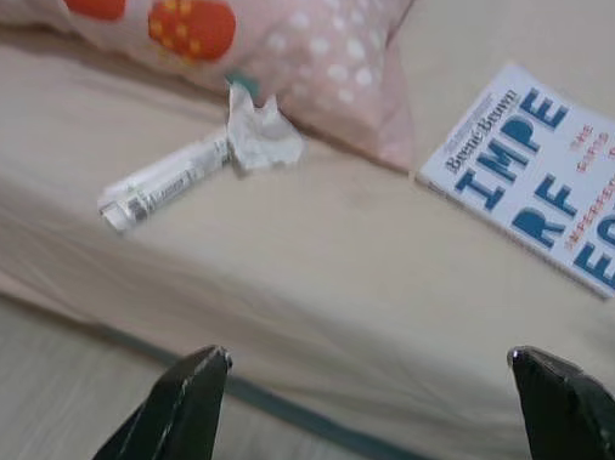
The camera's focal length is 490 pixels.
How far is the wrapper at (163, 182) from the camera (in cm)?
42.3
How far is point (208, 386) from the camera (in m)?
0.10
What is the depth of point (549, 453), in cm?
9.4
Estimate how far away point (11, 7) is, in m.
0.43
